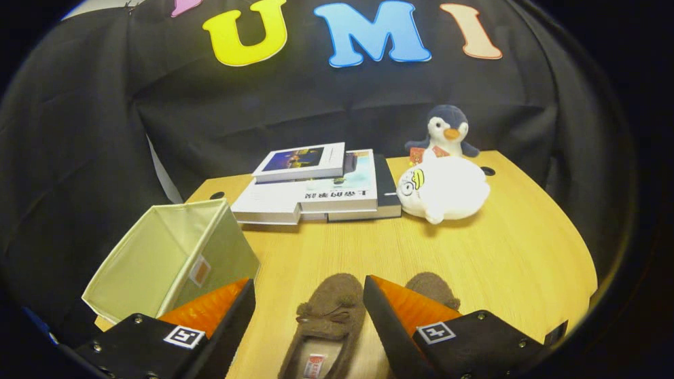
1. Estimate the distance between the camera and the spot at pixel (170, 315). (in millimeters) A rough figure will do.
68 millimetres
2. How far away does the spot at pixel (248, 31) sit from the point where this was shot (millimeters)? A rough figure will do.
558 millimetres
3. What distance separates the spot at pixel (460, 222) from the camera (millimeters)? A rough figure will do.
406 millimetres
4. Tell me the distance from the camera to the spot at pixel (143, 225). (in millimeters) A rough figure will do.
292 millimetres
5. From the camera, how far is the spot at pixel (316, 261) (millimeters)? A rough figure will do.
390 millimetres
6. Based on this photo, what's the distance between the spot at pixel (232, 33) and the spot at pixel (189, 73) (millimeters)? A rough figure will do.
260 millimetres
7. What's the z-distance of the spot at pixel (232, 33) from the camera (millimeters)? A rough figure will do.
555 millimetres
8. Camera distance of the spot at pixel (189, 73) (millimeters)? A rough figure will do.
633 millimetres
